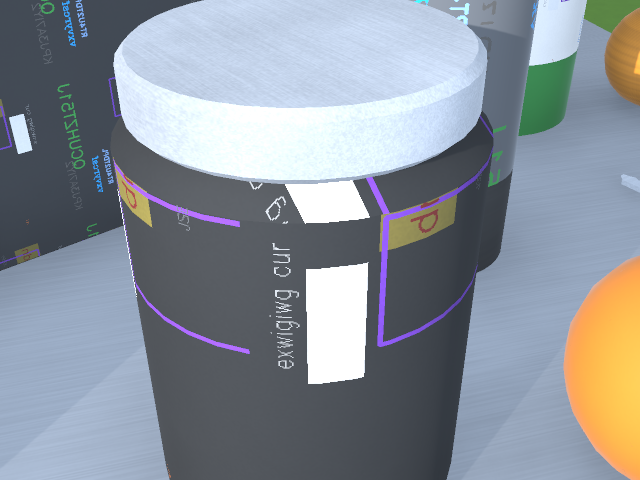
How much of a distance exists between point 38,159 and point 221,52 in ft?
0.564

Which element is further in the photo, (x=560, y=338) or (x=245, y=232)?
(x=560, y=338)

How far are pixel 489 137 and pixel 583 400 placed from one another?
0.085 meters

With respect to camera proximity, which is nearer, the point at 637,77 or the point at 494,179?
the point at 494,179

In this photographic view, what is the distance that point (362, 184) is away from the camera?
0.139 m

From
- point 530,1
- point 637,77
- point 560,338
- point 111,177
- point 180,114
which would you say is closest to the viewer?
point 180,114

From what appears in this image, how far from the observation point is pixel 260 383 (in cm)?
15.9

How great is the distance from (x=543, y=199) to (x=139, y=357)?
0.200 m

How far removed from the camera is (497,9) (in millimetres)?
245

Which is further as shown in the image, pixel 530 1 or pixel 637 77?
pixel 637 77

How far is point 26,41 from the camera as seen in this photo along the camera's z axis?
0.905ft

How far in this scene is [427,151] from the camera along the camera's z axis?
14.1 cm

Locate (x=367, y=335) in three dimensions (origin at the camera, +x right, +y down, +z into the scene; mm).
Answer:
(10, 19, 153)

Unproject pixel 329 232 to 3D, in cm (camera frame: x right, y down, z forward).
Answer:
(0.2, -0.1, 13.8)

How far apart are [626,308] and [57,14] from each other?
0.219 meters

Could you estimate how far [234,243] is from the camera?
140 mm

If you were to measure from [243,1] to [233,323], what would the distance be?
8.1 centimetres

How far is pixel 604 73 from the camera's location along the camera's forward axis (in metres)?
0.490

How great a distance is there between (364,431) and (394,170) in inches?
2.47

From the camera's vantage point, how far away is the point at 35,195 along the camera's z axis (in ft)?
0.998

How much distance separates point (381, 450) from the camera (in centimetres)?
17.5

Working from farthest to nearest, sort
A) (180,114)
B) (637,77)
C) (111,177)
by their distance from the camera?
(637,77) → (111,177) → (180,114)

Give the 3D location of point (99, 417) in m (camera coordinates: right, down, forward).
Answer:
(-0.071, 0.057, 0.242)
